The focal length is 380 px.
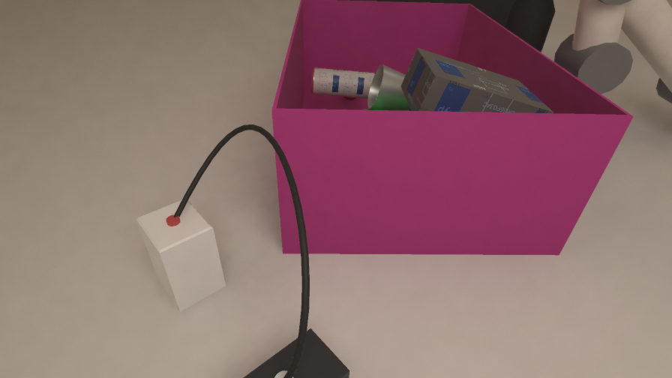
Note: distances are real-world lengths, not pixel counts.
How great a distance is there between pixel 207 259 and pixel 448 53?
2.635 ft

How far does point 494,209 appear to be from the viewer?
1.647 feet

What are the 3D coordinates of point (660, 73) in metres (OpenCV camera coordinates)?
(0.652, -0.233, 0.770)

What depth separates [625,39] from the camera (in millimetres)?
1536

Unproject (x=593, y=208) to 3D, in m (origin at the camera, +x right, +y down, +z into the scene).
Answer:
(0.436, 0.032, 0.648)

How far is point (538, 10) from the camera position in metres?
0.79

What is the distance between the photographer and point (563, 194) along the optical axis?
0.49 meters

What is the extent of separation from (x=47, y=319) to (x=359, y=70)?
81.7 centimetres

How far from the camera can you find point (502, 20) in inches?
44.84

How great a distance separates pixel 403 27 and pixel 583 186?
2.009 ft

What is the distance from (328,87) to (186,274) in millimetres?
489

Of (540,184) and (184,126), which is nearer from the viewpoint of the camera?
(540,184)

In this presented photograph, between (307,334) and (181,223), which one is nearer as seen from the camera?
(307,334)

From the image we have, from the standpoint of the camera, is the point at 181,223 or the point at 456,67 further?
the point at 456,67

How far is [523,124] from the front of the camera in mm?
428

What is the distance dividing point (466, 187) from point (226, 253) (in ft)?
1.10

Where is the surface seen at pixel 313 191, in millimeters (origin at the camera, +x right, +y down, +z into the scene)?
(-28, 3, 478)

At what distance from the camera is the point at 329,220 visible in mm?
508

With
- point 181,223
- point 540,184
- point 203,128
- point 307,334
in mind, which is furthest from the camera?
point 203,128

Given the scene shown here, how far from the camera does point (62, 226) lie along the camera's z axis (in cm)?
57.5

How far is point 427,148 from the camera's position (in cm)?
44.4

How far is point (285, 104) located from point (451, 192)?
0.24 meters

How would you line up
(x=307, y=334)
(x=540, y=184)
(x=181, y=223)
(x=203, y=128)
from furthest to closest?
1. (x=203, y=128)
2. (x=540, y=184)
3. (x=181, y=223)
4. (x=307, y=334)
